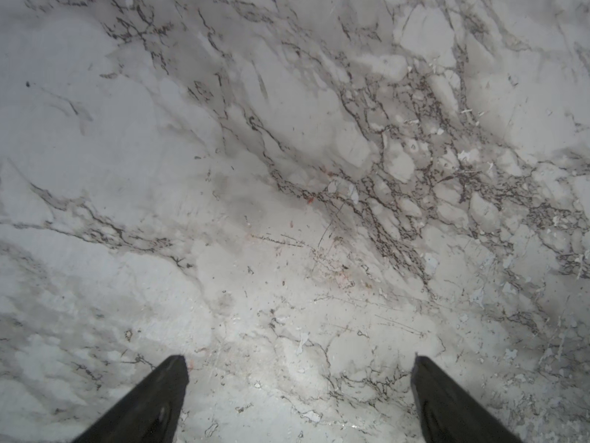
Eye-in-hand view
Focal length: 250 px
The spot at column 534, row 112 is at a depth of 0.222 m.
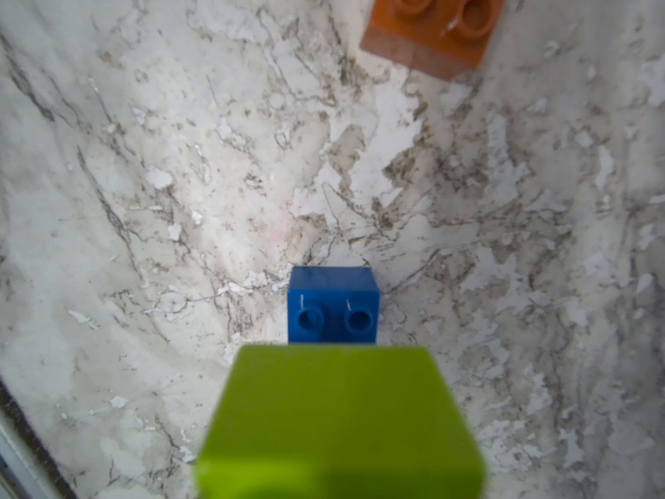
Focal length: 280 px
The spot at column 27, row 238 is at a depth of 0.101 m.
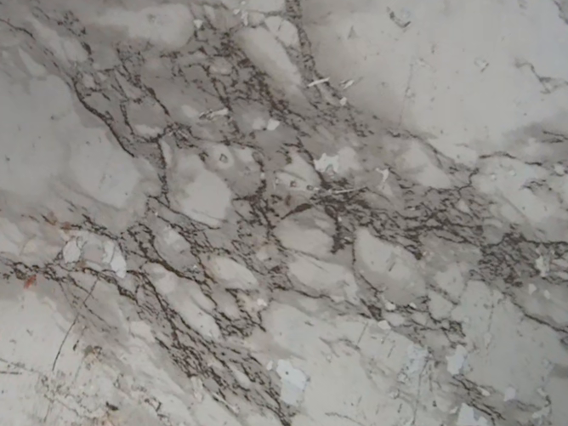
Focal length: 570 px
The spot at column 290, row 150 is at a depth of 0.266 m.
